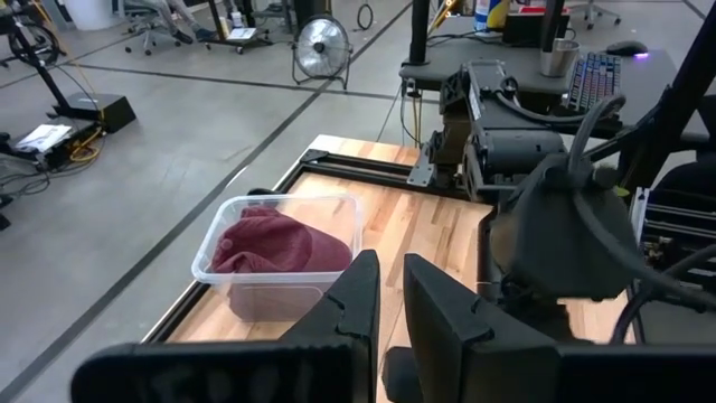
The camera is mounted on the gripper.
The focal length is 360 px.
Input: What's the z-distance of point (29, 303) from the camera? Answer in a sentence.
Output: It's roughly 5.9 feet from the lens.
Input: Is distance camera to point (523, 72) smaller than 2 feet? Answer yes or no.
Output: No
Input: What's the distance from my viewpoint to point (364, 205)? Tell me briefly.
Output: About 2.8 feet.
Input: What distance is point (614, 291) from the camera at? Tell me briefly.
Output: Maybe 0.6 feet.
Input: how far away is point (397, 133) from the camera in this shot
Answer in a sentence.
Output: It's roughly 8.9 feet from the lens.
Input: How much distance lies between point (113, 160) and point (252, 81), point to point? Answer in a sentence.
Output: They're about 4.9 feet apart.
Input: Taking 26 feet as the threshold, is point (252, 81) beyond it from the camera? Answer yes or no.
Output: No
